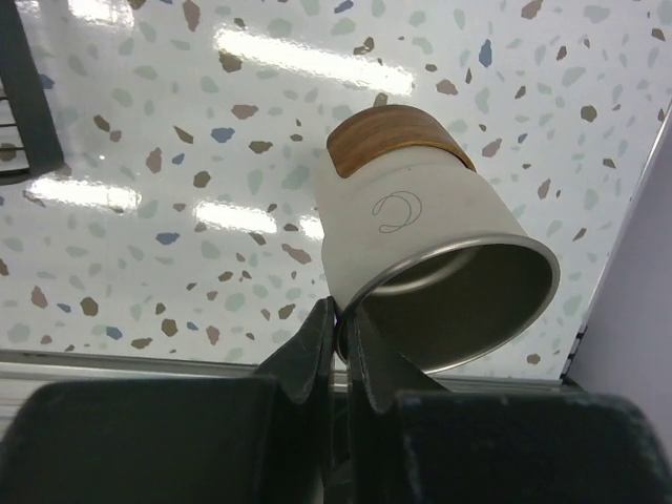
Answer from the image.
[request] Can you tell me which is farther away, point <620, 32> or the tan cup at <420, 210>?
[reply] point <620, 32>
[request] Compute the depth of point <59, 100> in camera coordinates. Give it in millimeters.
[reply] 313 millimeters
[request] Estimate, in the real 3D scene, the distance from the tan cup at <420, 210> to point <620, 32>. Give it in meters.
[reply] 0.389 meters
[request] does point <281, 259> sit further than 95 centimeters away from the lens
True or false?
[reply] false
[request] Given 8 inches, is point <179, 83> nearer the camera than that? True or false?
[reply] false
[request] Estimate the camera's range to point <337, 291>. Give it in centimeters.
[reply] 13.4 centimeters
